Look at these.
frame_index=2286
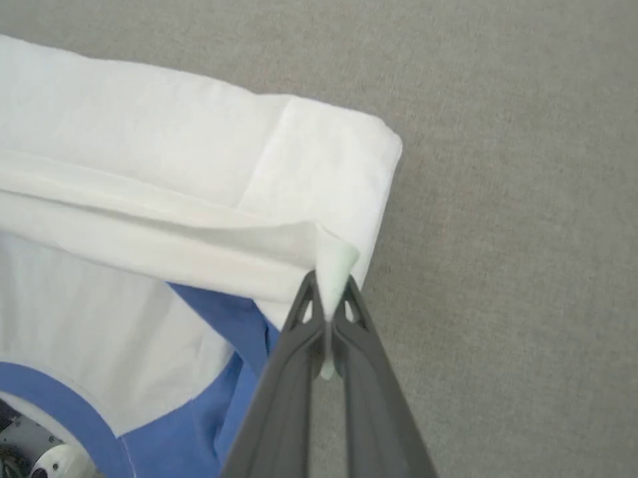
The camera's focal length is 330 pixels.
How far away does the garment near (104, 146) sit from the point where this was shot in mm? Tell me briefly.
The camera is 201 mm from the garment near (104, 146).
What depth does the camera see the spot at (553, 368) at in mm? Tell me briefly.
About 166 mm.
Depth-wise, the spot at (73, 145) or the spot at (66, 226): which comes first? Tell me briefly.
That would be the spot at (66, 226).
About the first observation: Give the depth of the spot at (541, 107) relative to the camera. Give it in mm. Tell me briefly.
That's 213 mm.
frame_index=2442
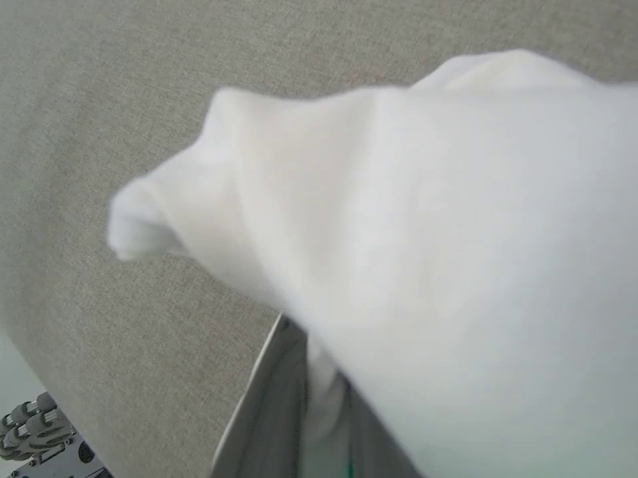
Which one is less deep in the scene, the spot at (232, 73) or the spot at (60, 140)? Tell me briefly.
That's the spot at (232, 73).
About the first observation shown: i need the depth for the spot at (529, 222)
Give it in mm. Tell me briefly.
Depth: 189 mm.
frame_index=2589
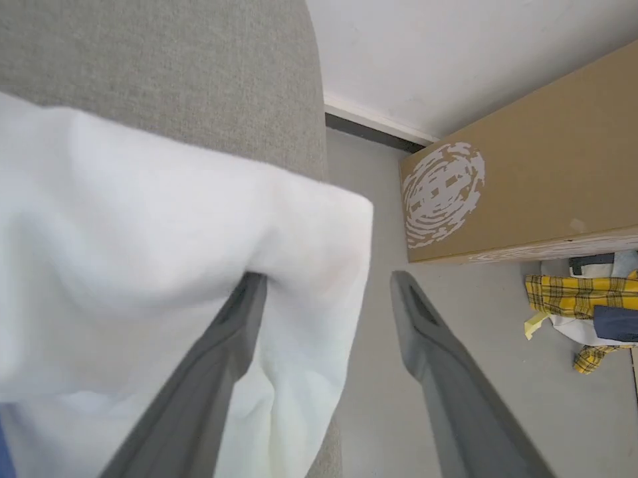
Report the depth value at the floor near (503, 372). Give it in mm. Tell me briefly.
Around 841 mm.
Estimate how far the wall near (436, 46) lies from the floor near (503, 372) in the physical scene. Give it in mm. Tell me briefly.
Straight line: 800 mm.
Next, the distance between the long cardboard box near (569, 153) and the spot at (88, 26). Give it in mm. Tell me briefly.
I'd say 569 mm.
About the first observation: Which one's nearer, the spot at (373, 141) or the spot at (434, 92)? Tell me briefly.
The spot at (373, 141).
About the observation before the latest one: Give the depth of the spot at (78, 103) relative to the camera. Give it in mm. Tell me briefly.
The camera is 184 mm from the spot at (78, 103).
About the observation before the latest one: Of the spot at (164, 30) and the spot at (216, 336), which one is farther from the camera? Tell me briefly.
That would be the spot at (164, 30).
